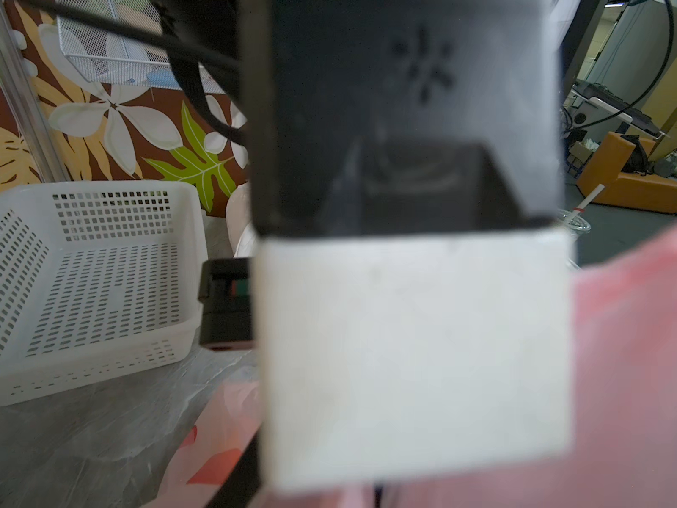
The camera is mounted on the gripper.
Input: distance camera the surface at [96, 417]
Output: Maybe 33.5 centimetres.
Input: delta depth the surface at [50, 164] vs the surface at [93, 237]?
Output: Estimated 9.5 centimetres.
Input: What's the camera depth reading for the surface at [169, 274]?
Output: 50.5 centimetres or so.
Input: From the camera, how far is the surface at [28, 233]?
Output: The camera is 45.5 centimetres from the surface at [28, 233].
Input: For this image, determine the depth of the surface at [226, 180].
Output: Approximately 68.6 centimetres.
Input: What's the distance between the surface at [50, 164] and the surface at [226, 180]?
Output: roughly 35.2 centimetres
